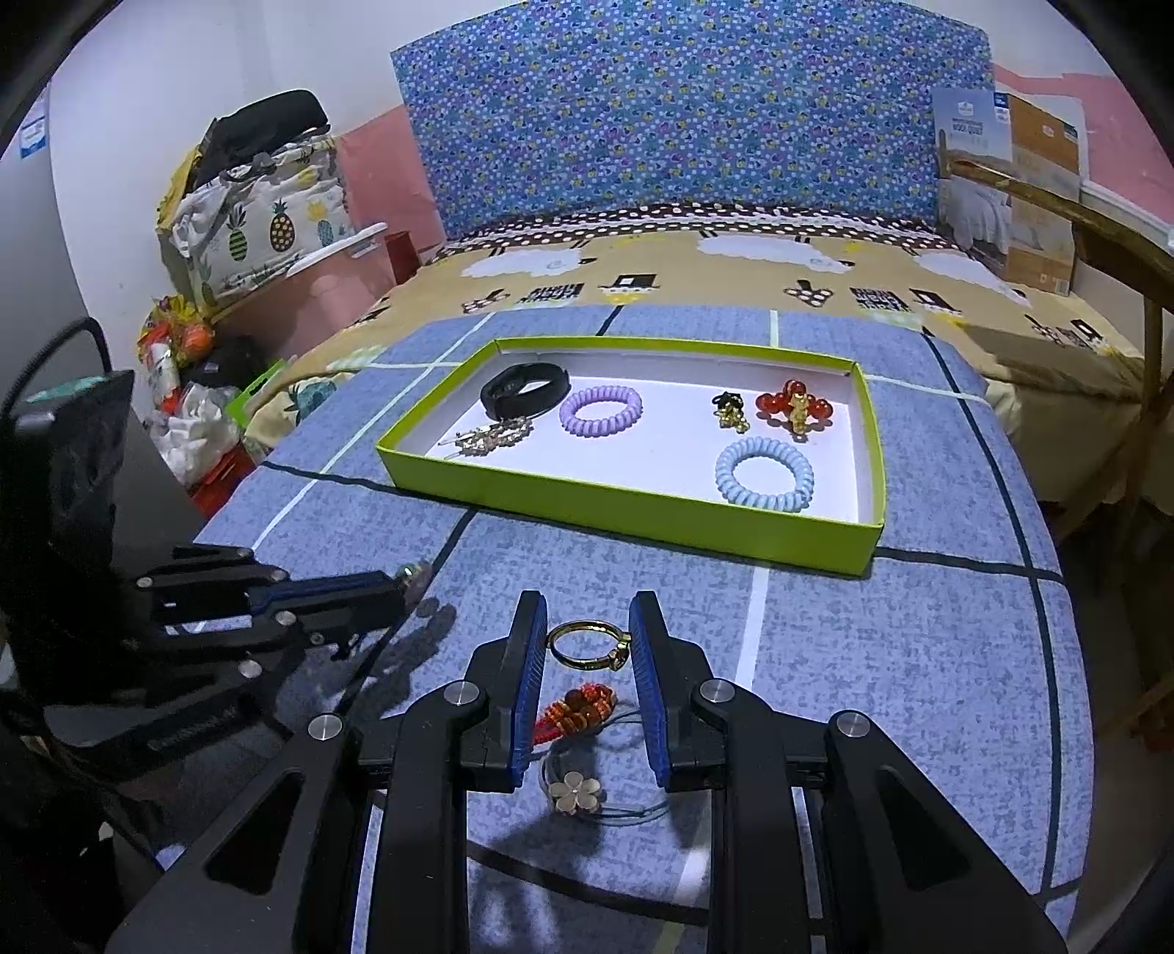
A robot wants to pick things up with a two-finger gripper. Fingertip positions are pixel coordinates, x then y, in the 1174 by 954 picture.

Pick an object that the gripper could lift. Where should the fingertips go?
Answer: [[749, 382], [825, 451]]

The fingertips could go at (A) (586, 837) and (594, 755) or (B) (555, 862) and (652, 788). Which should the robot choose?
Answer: A

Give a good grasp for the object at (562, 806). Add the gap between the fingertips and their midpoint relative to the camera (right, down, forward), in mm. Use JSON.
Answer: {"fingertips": [[543, 834], [611, 755]], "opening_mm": 38, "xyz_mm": [-2, 103, 129]}

